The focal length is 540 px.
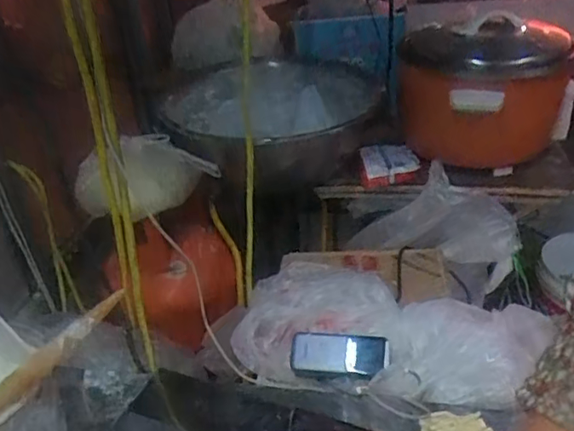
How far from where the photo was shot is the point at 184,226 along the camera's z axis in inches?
42.32

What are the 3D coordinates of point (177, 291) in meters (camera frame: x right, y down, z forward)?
(-0.211, 0.147, 1.046)

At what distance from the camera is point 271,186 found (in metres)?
1.070

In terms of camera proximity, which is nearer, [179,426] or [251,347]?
[179,426]

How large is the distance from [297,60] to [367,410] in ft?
2.544

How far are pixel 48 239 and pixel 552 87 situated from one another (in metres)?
1.025

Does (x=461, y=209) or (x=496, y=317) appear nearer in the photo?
(x=496, y=317)

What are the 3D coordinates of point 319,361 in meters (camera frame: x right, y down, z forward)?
(0.043, 0.190, 0.706)

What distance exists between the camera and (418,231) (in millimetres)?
1000

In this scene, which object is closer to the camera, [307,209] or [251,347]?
[251,347]

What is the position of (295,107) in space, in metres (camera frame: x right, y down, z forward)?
(0.019, -0.233, 1.178)

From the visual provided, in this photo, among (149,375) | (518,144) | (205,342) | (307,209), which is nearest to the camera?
(149,375)

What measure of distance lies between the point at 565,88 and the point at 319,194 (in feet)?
1.774

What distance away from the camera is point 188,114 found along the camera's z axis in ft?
3.706

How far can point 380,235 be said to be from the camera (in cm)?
104.9

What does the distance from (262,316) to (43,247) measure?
0.506m

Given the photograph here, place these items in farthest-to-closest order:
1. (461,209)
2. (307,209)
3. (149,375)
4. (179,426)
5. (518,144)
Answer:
(307,209) → (518,144) → (461,209) → (149,375) → (179,426)

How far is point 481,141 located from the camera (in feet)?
3.556

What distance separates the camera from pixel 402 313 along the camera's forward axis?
2.442ft

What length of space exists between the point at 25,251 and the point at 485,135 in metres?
0.904

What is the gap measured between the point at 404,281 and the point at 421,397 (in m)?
0.309

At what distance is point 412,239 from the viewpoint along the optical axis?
0.996 m

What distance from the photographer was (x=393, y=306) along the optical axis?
0.762 metres
